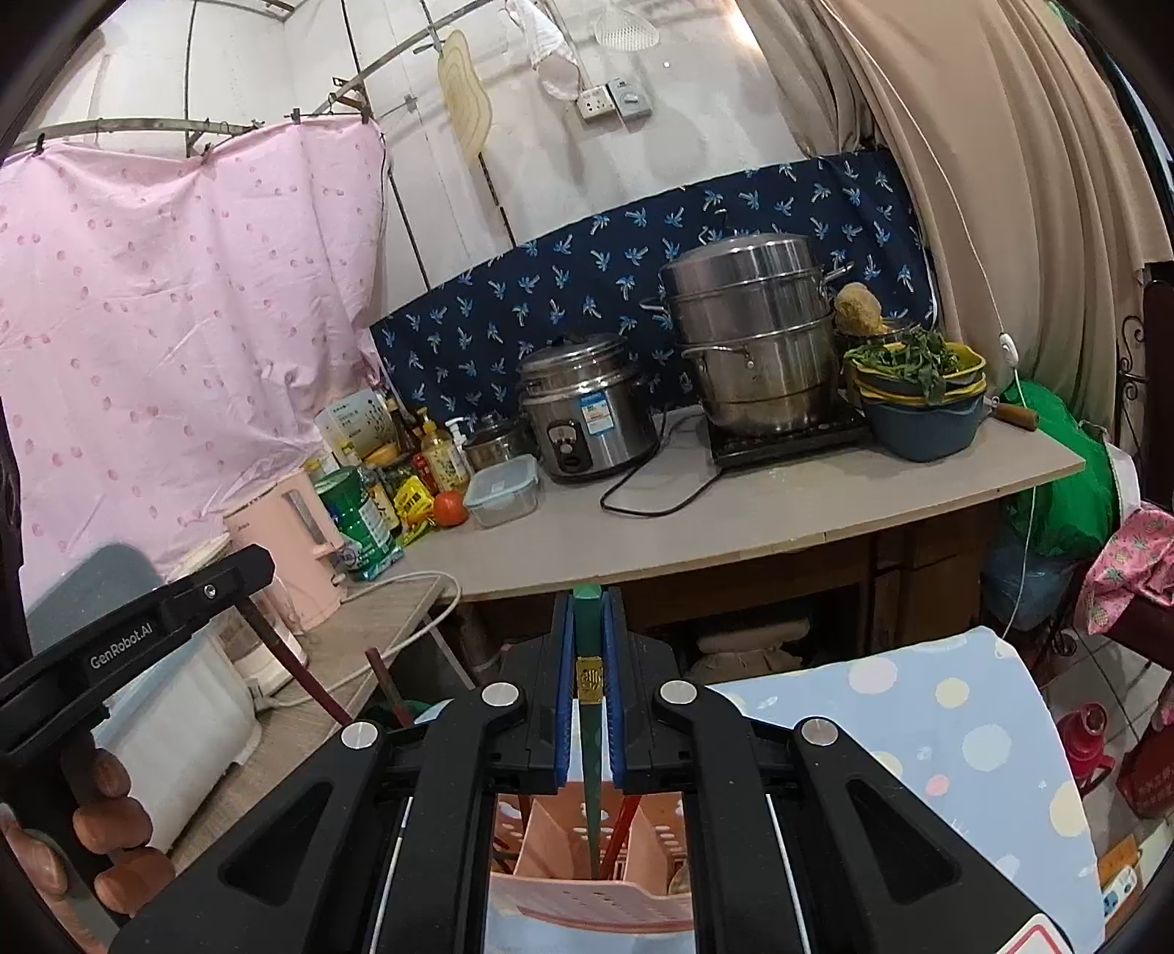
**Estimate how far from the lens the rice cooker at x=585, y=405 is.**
About 0.827 m from the camera.

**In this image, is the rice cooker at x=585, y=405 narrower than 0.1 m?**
No.

